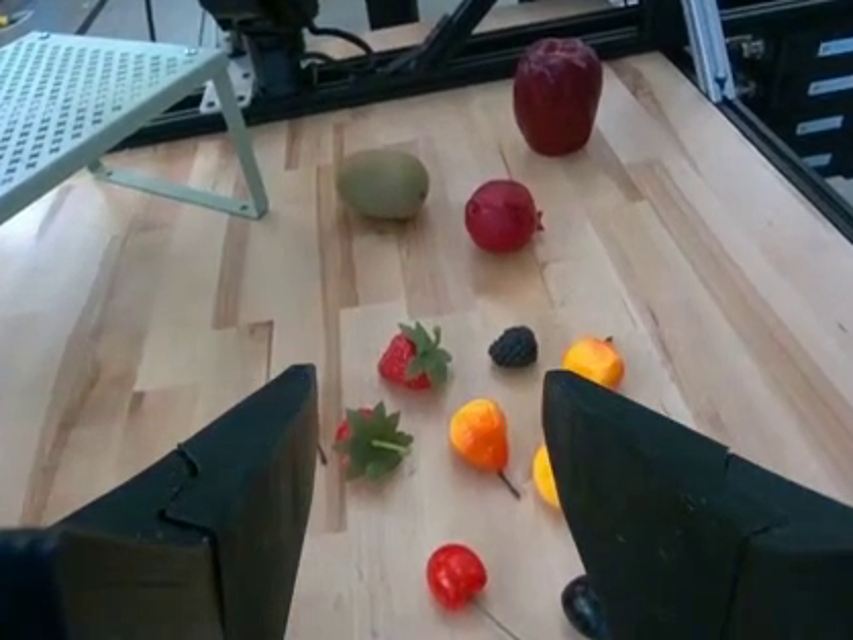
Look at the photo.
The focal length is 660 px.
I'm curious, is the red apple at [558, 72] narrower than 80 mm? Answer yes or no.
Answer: yes
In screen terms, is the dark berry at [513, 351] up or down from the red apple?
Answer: down
